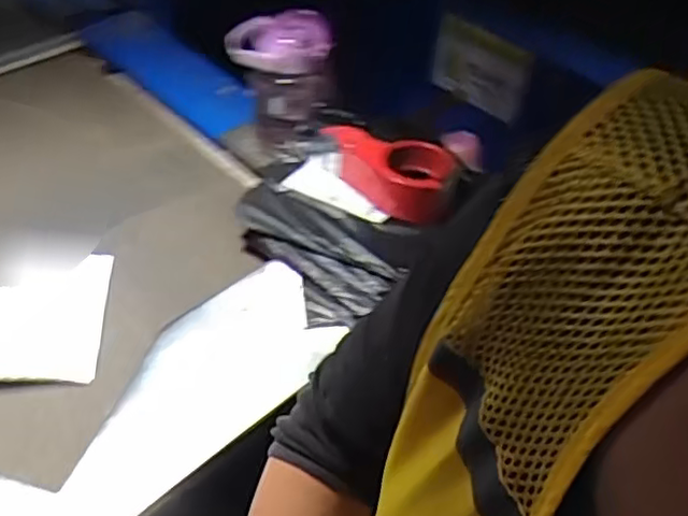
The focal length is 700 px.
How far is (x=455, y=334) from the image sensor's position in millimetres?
308

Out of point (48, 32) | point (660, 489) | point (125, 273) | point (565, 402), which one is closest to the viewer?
point (660, 489)

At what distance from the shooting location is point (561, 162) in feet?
0.931

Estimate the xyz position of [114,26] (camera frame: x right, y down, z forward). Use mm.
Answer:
(-397, -400, 1206)

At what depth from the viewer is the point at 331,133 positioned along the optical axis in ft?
2.741

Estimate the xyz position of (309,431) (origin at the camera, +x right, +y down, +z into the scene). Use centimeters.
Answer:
(-2.2, 11.1, 44.7)

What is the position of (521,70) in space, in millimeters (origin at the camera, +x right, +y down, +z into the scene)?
(307, -324, 1203)

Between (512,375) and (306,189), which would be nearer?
(512,375)

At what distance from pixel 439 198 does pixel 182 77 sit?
53.6 centimetres

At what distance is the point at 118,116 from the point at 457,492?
85.8 cm

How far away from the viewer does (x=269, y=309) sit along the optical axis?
2.479 feet

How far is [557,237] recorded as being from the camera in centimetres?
27.4

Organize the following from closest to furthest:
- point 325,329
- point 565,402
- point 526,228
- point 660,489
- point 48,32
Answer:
point 660,489 < point 565,402 < point 526,228 < point 325,329 < point 48,32

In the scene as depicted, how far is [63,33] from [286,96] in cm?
55.1

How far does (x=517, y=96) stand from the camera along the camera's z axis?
120.2 cm

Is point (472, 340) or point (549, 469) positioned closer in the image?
point (549, 469)

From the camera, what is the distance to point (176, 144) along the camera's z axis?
0.990 m

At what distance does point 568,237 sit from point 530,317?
3.6 cm

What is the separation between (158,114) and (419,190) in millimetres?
446

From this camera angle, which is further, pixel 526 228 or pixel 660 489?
pixel 526 228

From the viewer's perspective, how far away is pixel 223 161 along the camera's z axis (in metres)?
0.969

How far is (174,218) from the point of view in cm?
89.6

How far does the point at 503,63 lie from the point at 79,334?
33.19 inches
